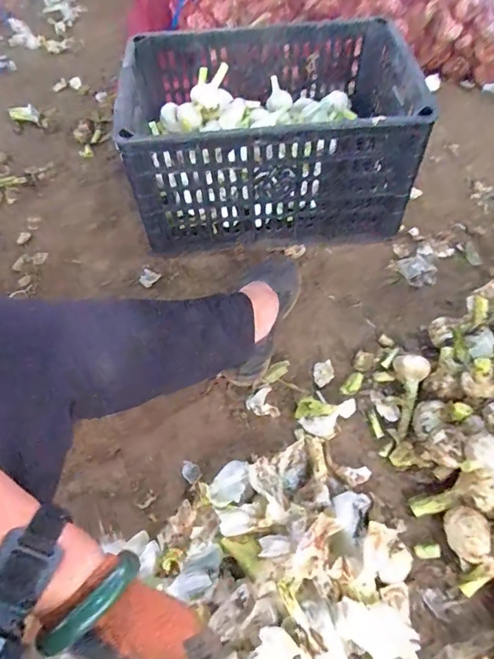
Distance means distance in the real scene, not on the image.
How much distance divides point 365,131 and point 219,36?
1.102ft

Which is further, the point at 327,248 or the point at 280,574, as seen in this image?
the point at 327,248

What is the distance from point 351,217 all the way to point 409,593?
53.3 centimetres

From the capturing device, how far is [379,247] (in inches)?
29.39

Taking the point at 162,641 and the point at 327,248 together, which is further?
the point at 327,248

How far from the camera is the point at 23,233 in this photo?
2.443ft

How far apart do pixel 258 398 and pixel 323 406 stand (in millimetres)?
90

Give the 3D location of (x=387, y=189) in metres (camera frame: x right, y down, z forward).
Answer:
(0.215, -0.214, 0.656)

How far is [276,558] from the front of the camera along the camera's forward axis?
48.3cm

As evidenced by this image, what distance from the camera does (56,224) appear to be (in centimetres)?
78.1

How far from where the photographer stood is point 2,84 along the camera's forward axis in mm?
950

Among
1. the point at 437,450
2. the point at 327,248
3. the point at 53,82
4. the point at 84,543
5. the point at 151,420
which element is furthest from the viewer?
the point at 53,82

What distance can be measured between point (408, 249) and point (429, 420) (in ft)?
0.996

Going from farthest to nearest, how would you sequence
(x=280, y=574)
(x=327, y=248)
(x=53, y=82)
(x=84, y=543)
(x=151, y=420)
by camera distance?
(x=53, y=82)
(x=327, y=248)
(x=151, y=420)
(x=280, y=574)
(x=84, y=543)

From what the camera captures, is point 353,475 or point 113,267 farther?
point 113,267

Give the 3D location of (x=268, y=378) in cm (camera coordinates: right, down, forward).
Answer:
(3.2, 7.2, 62.6)

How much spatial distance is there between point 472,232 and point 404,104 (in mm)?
265

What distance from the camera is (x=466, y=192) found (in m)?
0.823

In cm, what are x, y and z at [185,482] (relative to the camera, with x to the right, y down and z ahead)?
(-8.3, 20.7, 58.1)

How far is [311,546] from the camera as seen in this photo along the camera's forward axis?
1.598ft

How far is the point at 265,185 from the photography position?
648 mm

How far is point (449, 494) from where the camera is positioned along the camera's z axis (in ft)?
1.749

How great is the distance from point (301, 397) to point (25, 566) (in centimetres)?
40.9
